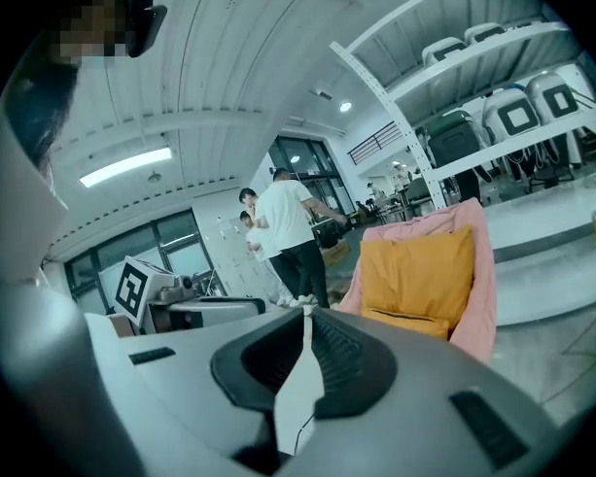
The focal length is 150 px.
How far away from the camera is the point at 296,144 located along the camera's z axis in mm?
4822

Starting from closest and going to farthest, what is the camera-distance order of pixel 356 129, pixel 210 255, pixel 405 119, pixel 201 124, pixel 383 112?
pixel 405 119, pixel 201 124, pixel 210 255, pixel 383 112, pixel 356 129

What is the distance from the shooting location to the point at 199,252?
288.0 cm

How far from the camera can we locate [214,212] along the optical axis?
2.840 m

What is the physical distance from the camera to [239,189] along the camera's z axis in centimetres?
323.9

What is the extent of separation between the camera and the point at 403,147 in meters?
3.956

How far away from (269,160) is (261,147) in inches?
67.31

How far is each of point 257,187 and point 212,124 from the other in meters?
2.084

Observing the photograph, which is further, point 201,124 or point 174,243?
point 174,243

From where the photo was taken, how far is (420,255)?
1.440 feet

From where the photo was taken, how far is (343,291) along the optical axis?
5.284 feet

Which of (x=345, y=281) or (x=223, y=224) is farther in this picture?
(x=223, y=224)

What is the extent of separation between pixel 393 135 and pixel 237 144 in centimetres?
537.6

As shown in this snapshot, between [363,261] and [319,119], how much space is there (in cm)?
584.0

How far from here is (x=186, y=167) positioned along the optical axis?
2068mm

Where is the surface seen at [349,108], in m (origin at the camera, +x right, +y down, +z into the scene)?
(1.802, -4.789, 4.111)

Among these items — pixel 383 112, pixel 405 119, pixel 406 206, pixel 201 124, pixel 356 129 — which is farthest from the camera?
pixel 356 129

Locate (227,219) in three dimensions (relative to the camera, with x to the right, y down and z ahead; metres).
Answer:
(-1.441, -0.393, 2.824)

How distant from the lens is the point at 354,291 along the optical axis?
2.271ft

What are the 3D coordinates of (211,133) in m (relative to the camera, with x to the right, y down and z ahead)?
(-1.259, -1.494, 1.685)

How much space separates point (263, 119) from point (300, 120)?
335.5 centimetres

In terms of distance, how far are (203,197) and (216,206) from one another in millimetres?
345
